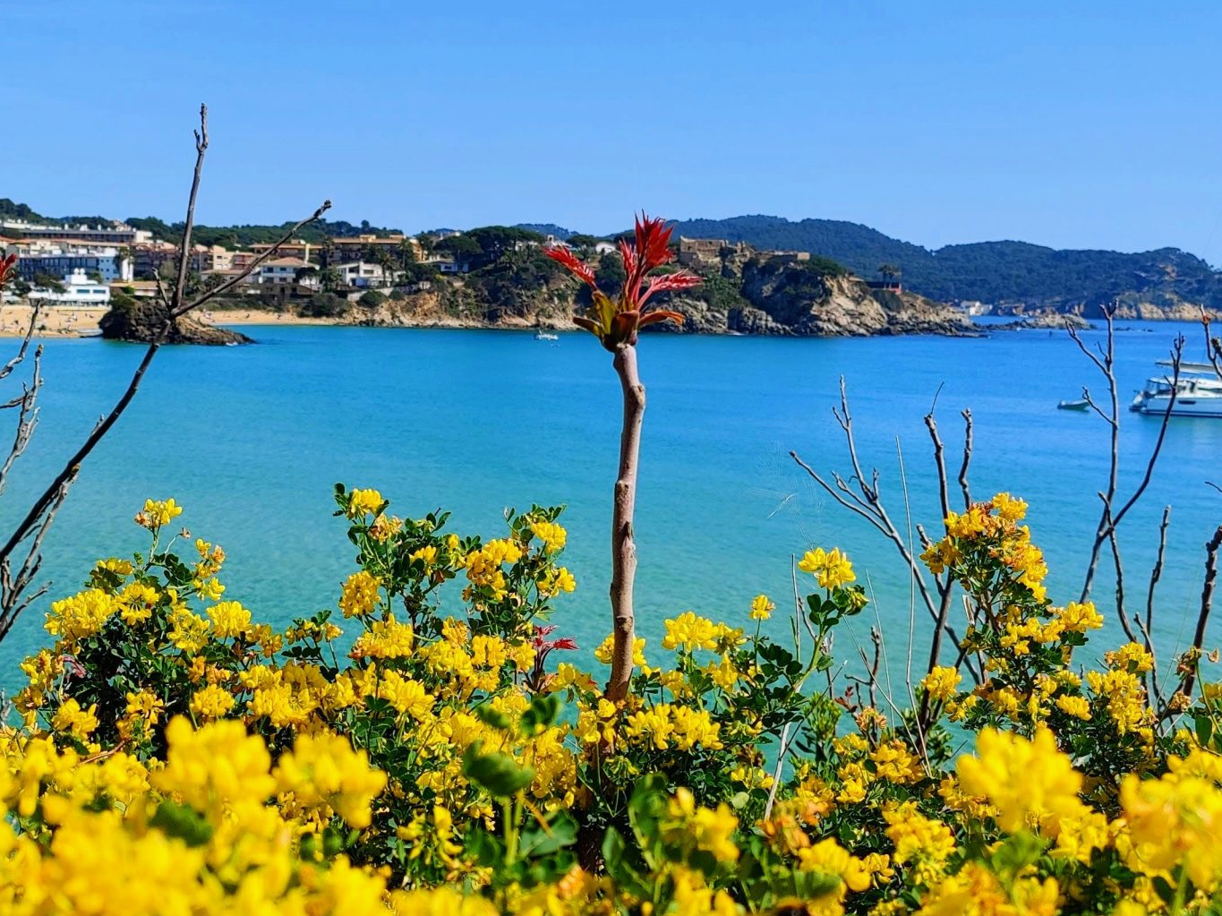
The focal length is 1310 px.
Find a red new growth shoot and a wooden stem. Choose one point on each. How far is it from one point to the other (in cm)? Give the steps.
Red new growth shoot: pixel (631, 282), depth: about 112.5 cm
Wooden stem: pixel (622, 526), depth: about 115.7 cm
Gap in the image plane: about 21.0 cm
Depth gap = 115.7 - 112.5 = 3.2 cm
Straight-line distance = sqrt(gap in the image plane^2 + depth gap^2) = sqrt(21.0^2 + 3.2^2) = 21.2 cm
